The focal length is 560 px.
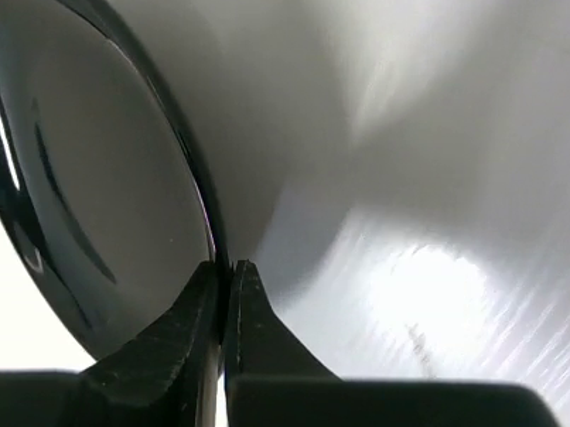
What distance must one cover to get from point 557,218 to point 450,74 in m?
0.04

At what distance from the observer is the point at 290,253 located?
0.582ft

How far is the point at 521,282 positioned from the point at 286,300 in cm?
7.5

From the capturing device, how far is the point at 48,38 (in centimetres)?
17.5

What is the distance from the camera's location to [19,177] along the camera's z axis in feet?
0.70

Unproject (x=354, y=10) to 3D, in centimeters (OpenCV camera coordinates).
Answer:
(1.7, -5.0, 13.7)

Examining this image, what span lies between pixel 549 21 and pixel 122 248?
0.15 meters

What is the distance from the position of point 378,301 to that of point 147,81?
9.4 cm

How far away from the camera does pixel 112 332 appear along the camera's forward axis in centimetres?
21.8

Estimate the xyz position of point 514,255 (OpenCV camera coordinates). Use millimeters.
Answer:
(55, 10, 138)

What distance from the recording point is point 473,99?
5.10 inches

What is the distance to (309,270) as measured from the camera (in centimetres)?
17.6

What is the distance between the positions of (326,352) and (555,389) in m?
0.07

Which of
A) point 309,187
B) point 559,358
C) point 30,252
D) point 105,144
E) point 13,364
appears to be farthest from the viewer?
point 13,364

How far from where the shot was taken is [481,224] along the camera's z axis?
13.9 cm

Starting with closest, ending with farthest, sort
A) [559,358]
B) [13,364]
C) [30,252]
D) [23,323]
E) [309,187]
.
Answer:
[559,358], [309,187], [30,252], [23,323], [13,364]

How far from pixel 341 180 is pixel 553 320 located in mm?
63

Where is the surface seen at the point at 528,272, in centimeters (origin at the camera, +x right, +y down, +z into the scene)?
(5.8, 1.4, 13.7)

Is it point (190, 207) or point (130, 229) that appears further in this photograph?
point (130, 229)

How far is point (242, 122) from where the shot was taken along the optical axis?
169mm

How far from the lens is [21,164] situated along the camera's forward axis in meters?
0.21

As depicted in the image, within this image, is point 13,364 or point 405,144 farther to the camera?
point 13,364
